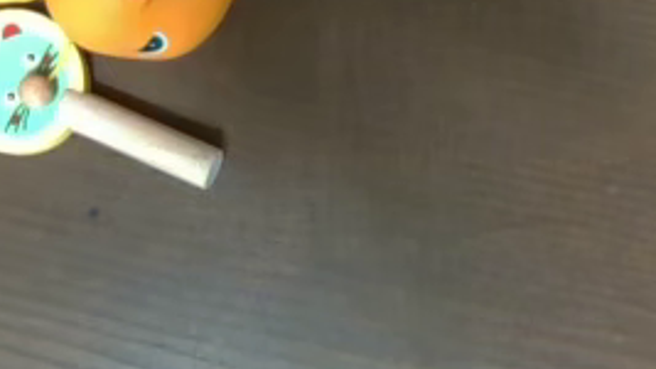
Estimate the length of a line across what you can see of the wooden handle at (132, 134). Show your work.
Actual span ≈ 5.8 cm
Edge pixels: (63, 104), (216, 171)
Apparent span = √((216 - 63)² + (171 - 104)²) = 167 px
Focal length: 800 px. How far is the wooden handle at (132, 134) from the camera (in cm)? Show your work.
Distance from the camera = focal length × actual span / apparent span = 800 × 5.8 / 167 = 27.8 cm
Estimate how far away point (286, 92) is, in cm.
29.2
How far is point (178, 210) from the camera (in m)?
0.29
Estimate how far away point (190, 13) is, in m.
0.24
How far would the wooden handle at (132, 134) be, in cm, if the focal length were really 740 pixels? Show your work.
Distance from the camera = focal length × actual span / apparent span = 740 × 5.8 / 167 = 25.7 cm
